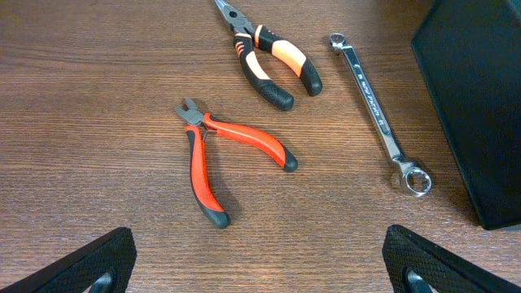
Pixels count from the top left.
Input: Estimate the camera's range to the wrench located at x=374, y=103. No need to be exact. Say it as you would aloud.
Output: twenty-one centimetres
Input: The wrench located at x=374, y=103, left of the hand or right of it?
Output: right
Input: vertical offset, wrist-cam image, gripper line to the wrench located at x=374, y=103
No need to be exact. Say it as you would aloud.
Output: one centimetre up
